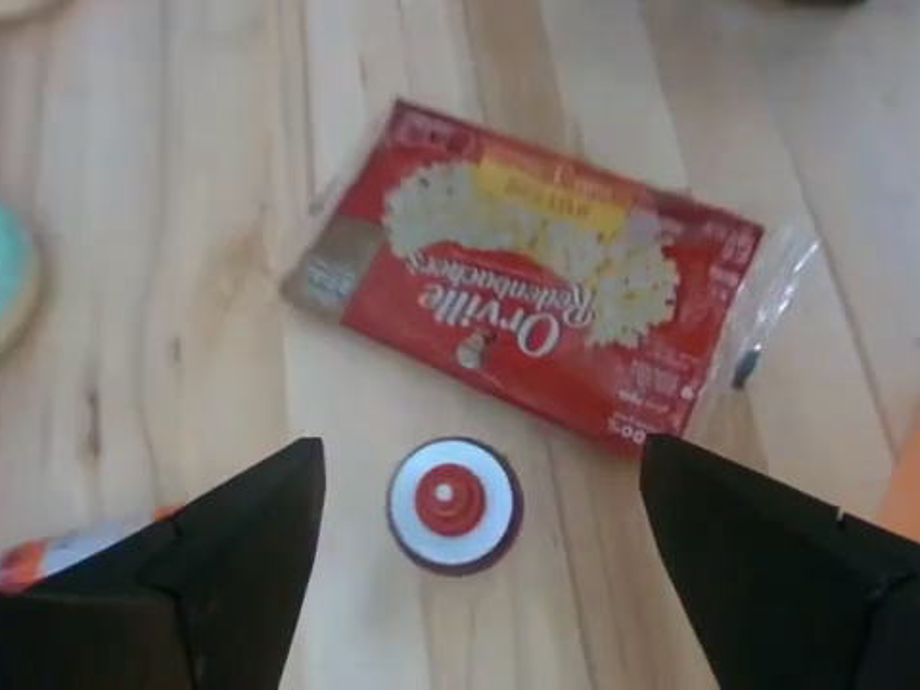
Projected onto the approach axis, the distance from the fingertips to the red popcorn bag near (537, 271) comes to 13.9 cm.
You point straight at the red popcorn bag after moving 2.9 cm right and 0.3 cm up.
From the wrist cam's viewpoint, getting the tool on the white cap means going down.
Along the tool axis, the white cap sits beyond the tool tip by 2.0 cm.
